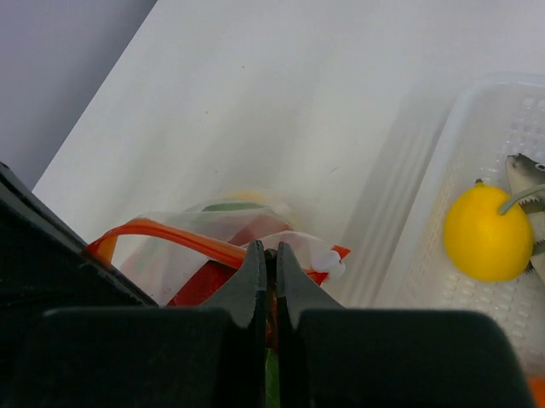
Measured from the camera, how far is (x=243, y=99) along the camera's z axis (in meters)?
0.49

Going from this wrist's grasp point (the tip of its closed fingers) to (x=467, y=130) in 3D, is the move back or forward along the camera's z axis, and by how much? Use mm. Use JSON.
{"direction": "forward", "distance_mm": 137}

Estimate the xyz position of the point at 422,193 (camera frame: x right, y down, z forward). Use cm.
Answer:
(11.7, -1.1, 26.5)

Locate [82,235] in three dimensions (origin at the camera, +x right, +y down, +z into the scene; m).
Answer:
(-0.285, 0.040, 0.486)

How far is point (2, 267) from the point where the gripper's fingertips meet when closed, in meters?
0.09

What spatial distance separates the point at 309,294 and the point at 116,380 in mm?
63

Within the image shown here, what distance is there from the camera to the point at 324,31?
0.49 m

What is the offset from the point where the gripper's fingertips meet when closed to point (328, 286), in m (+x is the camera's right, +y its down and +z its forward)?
(0.059, 0.066, 0.213)

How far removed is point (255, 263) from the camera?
0.12 metres

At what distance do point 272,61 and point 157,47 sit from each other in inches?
9.16

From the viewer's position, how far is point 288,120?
1.487 ft

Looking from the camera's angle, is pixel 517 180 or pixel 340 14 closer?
pixel 517 180

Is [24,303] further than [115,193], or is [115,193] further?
[115,193]

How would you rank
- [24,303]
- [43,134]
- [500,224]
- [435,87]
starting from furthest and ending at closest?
[43,134], [435,87], [500,224], [24,303]

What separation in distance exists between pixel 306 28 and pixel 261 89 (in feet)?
0.40

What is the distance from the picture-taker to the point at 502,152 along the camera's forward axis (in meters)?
0.32

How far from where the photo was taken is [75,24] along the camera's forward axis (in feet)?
1.87

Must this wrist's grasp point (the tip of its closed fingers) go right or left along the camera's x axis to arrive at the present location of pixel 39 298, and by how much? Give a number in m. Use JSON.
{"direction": "left", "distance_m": 0.067}

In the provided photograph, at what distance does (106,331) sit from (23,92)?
0.67m

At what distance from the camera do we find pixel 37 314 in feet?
0.32

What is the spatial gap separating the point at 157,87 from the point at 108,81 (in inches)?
4.57

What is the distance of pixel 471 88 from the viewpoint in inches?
11.09

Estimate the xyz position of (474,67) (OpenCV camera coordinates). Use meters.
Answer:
(0.243, -0.171, 0.402)

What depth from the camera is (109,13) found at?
0.61m

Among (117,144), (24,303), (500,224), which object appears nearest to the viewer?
(24,303)

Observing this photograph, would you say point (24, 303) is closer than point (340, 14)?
Yes
